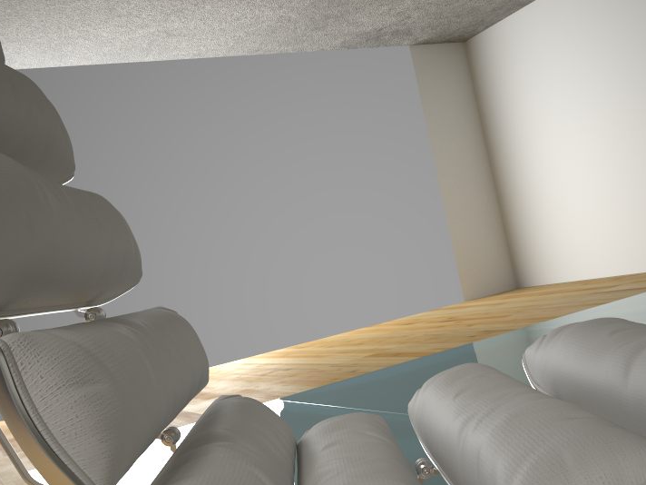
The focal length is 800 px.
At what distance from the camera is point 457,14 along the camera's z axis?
22.5 feet

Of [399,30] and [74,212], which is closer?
[74,212]

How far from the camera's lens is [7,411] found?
0.49m

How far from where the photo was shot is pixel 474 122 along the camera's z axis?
306 inches

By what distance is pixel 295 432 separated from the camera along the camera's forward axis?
2788 millimetres

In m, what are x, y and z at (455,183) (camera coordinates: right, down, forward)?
(1.25, -0.55, 7.57)

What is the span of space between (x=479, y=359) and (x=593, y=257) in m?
3.63

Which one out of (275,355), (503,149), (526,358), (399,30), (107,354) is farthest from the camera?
(503,149)

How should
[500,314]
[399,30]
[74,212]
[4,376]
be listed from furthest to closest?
[399,30], [500,314], [74,212], [4,376]

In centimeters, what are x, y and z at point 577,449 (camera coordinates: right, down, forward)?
(17, 14, 54)

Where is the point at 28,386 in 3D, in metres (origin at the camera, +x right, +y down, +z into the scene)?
(-0.18, 0.09, 0.50)

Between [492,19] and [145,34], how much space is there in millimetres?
3186

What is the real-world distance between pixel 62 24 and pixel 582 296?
12.8 ft

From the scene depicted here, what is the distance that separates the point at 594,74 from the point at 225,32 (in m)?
2.96

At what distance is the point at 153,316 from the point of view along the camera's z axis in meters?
0.85

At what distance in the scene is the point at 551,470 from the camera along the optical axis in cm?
53

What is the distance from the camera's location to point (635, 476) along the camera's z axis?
51 cm

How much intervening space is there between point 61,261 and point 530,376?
0.62 metres

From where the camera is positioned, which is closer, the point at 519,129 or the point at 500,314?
the point at 500,314

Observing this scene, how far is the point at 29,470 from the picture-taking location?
10.6 feet

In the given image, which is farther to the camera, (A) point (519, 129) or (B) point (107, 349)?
(A) point (519, 129)

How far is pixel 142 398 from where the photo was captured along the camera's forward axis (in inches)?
23.1

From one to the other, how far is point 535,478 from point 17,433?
33cm
